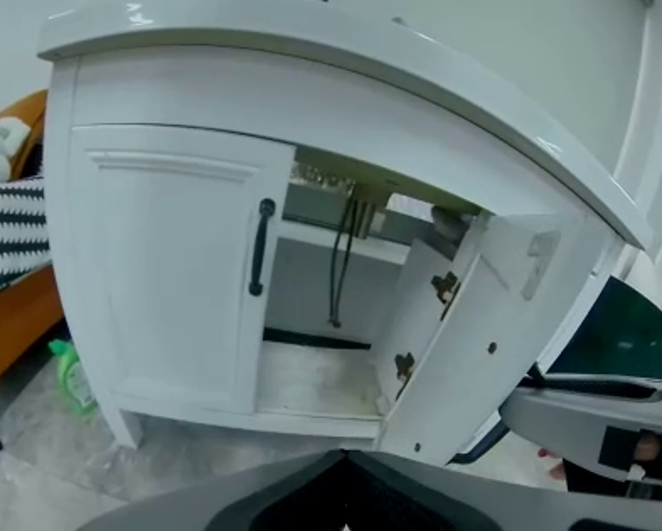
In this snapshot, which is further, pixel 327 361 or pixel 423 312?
pixel 327 361

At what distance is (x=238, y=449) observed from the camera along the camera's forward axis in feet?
1.650

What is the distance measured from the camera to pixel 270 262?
321 millimetres

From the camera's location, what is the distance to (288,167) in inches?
11.34

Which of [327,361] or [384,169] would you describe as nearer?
[384,169]

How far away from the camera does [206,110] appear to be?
0.842ft

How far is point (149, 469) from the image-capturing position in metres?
0.394

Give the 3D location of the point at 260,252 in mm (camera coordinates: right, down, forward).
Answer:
(-82, -17, 296)

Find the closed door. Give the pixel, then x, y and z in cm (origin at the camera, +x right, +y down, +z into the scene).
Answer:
(169, 280), at (-22.0, 1.3, 31.8)

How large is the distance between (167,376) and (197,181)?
0.323 metres

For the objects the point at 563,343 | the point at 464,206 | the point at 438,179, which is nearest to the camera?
the point at 438,179

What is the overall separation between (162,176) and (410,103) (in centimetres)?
29.2

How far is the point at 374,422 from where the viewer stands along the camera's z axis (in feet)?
1.516

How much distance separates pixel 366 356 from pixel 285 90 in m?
0.612

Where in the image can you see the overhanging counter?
(363, 51)

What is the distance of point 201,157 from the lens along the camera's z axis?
0.274m

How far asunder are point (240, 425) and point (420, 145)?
55.1 cm

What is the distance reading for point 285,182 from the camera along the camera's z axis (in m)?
0.294

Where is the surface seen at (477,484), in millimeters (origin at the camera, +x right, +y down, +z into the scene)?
(45, 64, 51)
